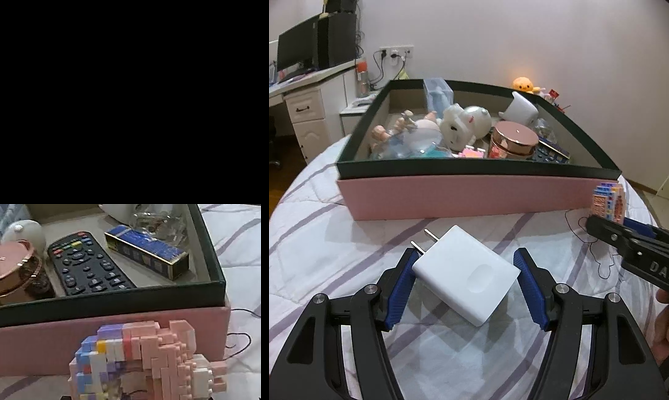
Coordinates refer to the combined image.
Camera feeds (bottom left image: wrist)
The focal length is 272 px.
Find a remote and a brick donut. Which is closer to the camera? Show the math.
Remote: at (88, 265), depth ≈ 19.8 cm
Brick donut: at (137, 382), depth ≈ 10.9 cm
Depths: 10.9 < 19.8
Answer: brick donut
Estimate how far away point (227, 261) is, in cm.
20.2
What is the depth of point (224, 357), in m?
0.150
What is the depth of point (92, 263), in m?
0.199
